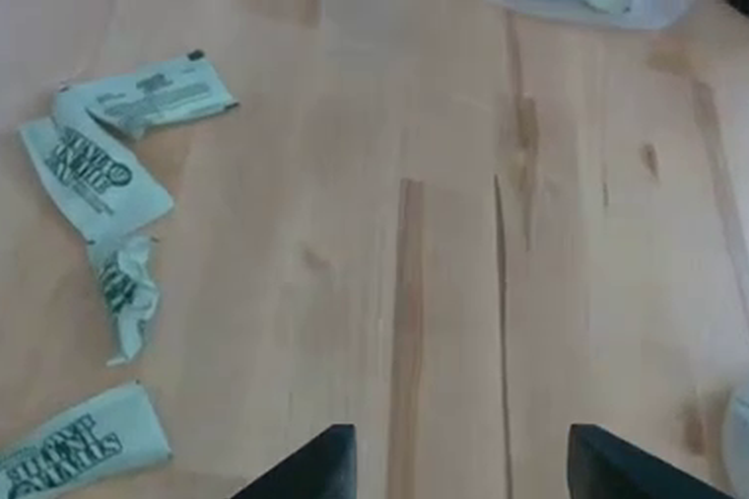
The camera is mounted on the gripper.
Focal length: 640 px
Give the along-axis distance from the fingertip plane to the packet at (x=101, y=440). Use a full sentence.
Along the gripper's pointing direction, the packet at (x=101, y=440) lies ahead of the fingertips by 8.0 centimetres.

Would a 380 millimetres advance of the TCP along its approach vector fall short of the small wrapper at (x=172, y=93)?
no

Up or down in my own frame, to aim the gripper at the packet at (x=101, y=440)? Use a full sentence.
In the end effector's frame, pointing straight at the packet at (x=101, y=440) requires the gripper to move down.

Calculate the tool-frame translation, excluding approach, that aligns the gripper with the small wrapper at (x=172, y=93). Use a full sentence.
The sideways and vertical offset from the gripper's axis to the small wrapper at (x=172, y=93) is 11.1 centimetres left and 6.1 centimetres up.

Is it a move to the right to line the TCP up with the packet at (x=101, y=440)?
no

